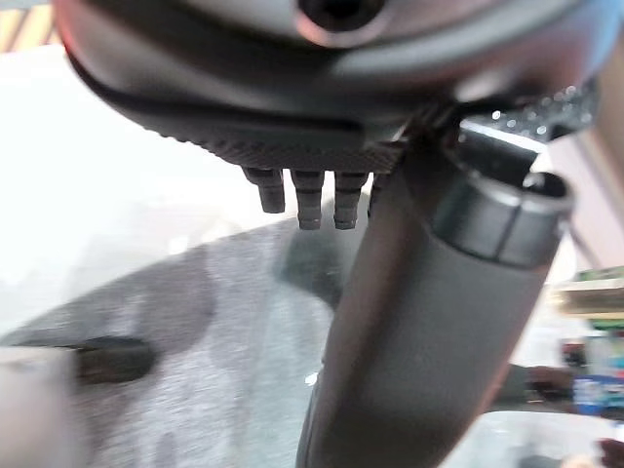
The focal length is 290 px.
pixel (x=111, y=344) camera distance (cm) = 49.1
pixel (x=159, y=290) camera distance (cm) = 56.5
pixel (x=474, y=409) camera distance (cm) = 7.9
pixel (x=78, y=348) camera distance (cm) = 46.4
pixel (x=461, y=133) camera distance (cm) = 5.5
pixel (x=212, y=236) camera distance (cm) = 64.1
